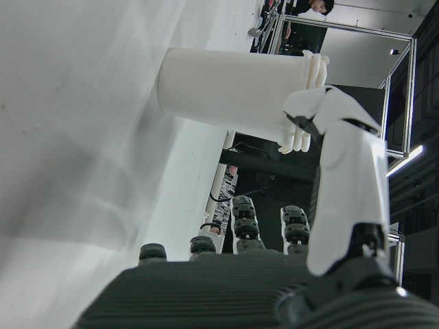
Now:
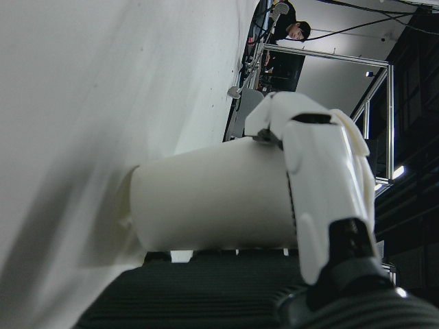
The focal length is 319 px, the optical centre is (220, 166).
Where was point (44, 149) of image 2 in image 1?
out of view
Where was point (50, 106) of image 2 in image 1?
out of view
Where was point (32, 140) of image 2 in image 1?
out of view
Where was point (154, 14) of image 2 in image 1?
out of view
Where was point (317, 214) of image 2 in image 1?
moved
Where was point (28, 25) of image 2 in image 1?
out of view
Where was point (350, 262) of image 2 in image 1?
on the gripper
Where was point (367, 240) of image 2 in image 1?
on the gripper
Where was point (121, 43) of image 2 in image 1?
out of view
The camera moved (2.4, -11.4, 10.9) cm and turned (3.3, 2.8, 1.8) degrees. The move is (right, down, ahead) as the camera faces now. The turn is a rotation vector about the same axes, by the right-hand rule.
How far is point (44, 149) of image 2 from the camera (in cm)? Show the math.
In image 1: out of view, so can't triangulate
Estimated depth ≈ 13.9 cm
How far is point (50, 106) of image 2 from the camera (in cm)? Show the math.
In image 1: out of view, so can't triangulate
Estimated depth ≈ 13.7 cm
